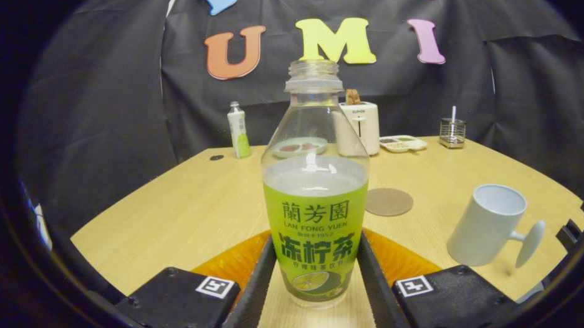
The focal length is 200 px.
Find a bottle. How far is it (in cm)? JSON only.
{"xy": [314, 168], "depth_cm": 9.0}
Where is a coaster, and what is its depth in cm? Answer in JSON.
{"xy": [389, 202], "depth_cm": 30.8}
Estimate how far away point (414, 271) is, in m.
0.073
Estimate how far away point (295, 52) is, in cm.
79.2
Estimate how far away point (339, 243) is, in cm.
9.7
